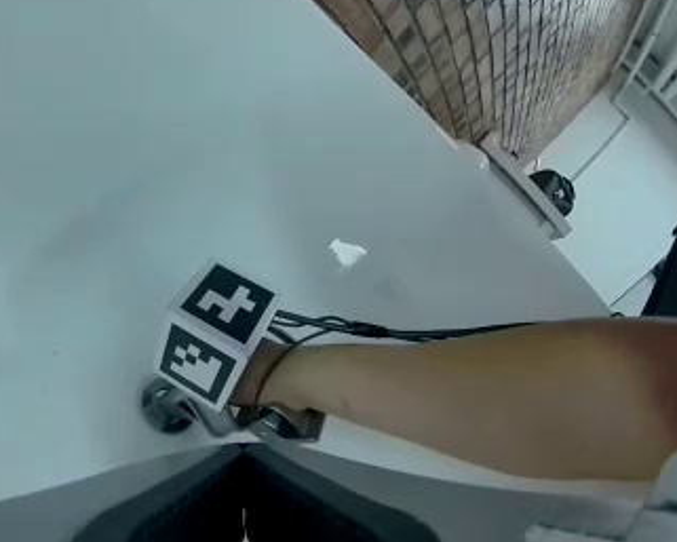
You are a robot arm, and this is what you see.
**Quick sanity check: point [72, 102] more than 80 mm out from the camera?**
yes

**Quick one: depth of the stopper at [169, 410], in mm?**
From where the picture was taken, the stopper at [169, 410] is about 311 mm away.

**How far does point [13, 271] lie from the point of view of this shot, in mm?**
Point [13, 271] has a depth from the camera of 204 mm.

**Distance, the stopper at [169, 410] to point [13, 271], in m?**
From the stopper at [169, 410] to point [13, 271] it is 0.237 m.

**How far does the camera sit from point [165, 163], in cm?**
Point [165, 163] has a depth from the camera of 29.7 cm.

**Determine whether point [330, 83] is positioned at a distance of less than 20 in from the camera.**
yes

